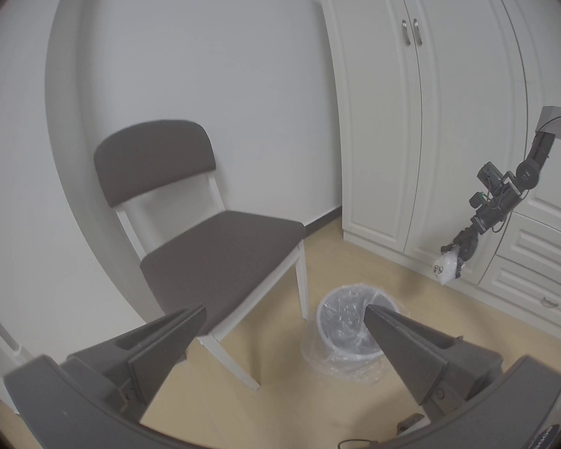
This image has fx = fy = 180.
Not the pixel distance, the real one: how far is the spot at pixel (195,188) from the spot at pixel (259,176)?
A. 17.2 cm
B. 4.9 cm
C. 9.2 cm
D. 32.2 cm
D
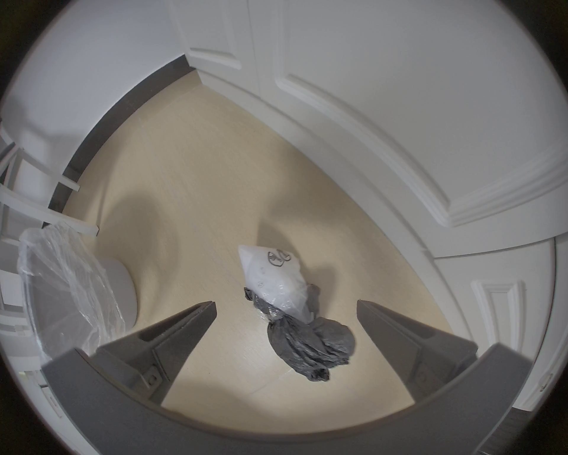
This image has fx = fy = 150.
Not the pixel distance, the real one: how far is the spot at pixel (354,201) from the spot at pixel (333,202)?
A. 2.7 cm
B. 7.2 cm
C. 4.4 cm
C
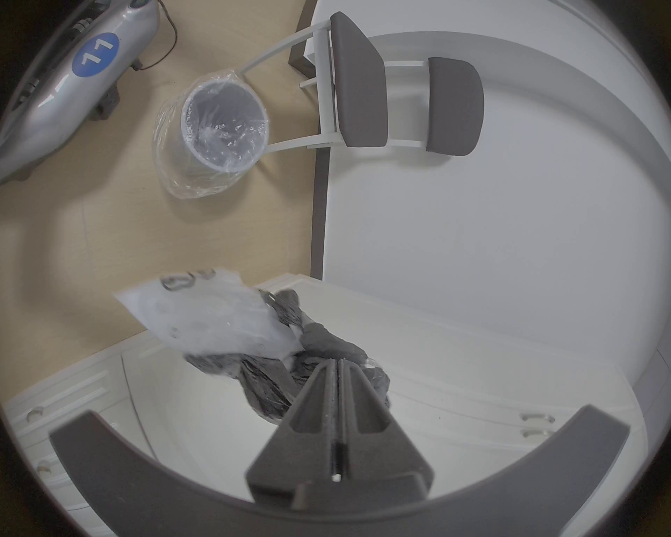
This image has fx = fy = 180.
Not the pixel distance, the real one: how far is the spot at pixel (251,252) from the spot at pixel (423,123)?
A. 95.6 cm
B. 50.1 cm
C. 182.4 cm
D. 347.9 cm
A
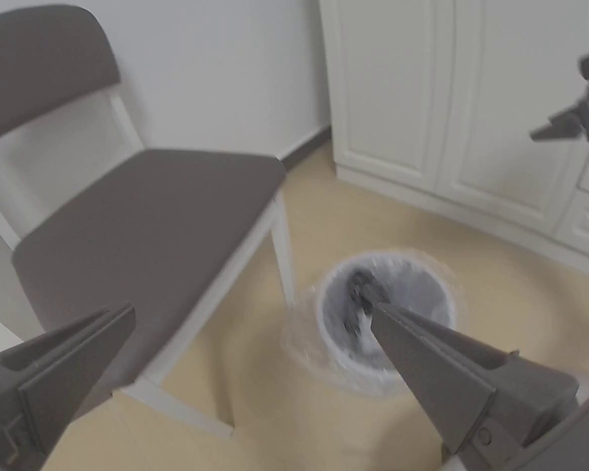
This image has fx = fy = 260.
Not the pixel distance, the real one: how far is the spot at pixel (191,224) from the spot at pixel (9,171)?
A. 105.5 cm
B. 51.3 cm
B
